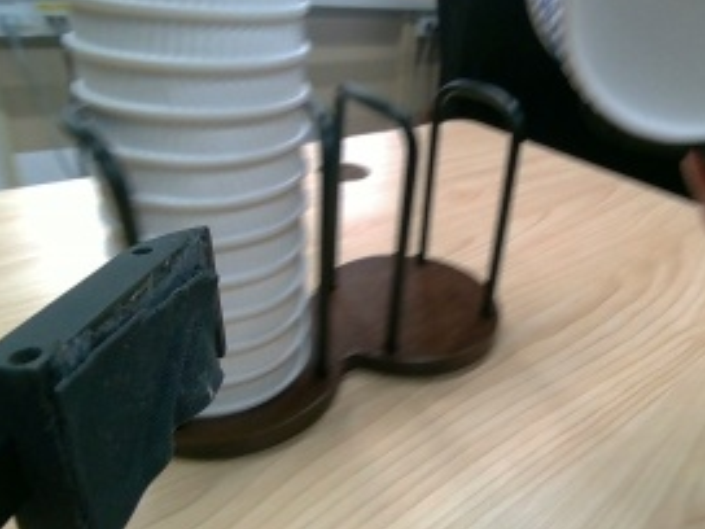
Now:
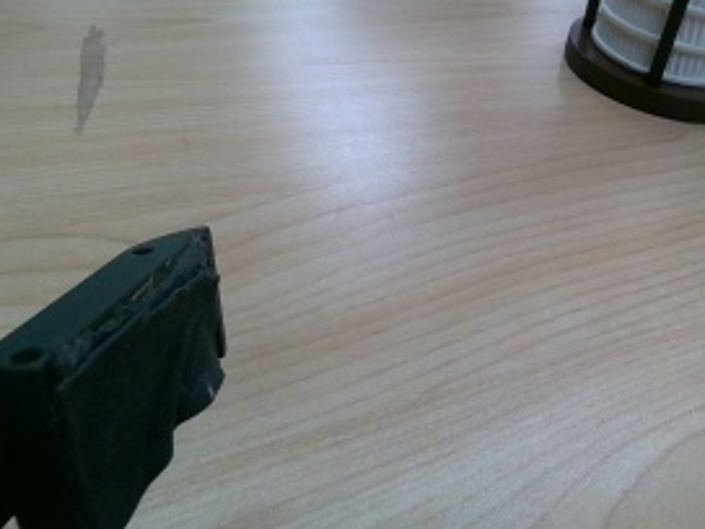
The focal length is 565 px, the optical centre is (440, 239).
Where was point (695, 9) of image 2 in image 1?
hidden
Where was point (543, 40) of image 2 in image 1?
hidden
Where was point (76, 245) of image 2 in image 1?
out of view
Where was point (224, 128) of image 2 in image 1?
out of view
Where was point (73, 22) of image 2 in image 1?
out of view
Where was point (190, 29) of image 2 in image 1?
out of view
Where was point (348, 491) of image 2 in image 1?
out of view
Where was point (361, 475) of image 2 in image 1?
out of view
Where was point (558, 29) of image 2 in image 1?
hidden
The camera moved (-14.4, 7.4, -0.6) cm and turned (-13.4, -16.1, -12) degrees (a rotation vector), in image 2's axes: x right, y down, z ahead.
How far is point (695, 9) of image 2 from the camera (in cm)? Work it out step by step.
In image 1: hidden, so can't triangulate
Estimated depth ≈ 23.9 cm
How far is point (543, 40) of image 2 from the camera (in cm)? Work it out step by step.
In image 1: hidden, so can't triangulate
Estimated depth ≈ 31.4 cm
